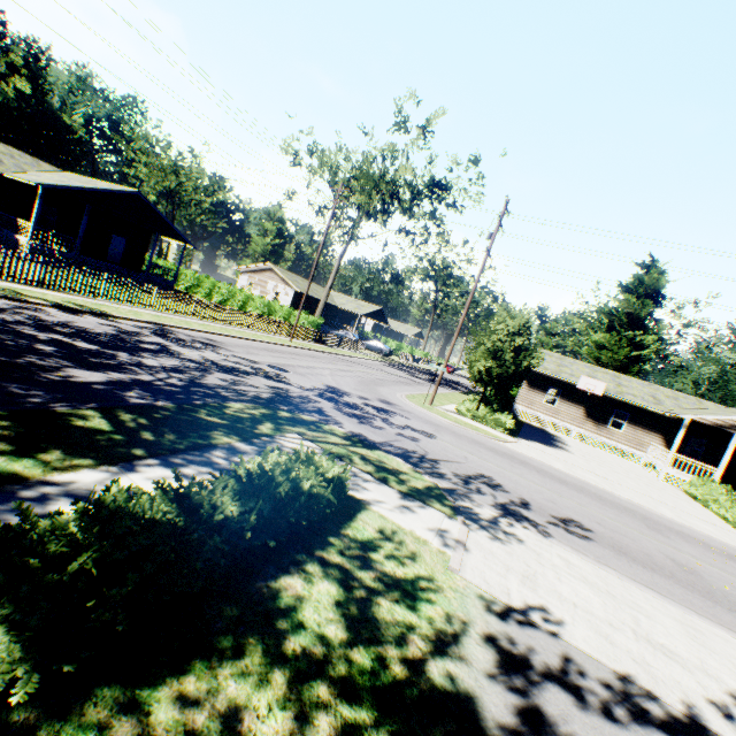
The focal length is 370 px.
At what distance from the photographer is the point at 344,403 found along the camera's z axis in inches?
563

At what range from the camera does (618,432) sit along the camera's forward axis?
95.6 ft

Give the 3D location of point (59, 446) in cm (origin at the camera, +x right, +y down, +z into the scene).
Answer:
(-431, 110, 513)

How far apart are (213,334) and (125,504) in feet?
56.5

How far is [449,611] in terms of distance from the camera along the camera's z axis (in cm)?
479

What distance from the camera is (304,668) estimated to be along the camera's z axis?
11.0 feet

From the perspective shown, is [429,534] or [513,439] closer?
[429,534]

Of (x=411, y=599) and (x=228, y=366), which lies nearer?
(x=411, y=599)

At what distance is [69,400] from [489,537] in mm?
8333

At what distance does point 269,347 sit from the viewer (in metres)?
21.7

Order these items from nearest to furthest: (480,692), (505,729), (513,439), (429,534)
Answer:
(505,729)
(480,692)
(429,534)
(513,439)

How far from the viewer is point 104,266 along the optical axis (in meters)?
26.6

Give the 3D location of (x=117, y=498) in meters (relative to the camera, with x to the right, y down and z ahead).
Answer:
(-2.36, 1.23, 3.47)

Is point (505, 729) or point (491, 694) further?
point (491, 694)

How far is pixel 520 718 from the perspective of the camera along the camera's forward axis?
363 cm

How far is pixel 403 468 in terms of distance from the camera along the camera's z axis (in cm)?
914

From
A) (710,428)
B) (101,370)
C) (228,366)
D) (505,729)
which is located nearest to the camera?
(505,729)

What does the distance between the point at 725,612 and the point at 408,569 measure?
24.9 ft

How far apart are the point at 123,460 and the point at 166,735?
3.73m

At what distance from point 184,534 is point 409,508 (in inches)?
178

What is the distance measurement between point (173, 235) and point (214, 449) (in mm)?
29767

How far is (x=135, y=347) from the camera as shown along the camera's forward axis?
1166 cm

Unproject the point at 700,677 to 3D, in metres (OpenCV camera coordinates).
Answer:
(4.70, 4.38, 5.20)
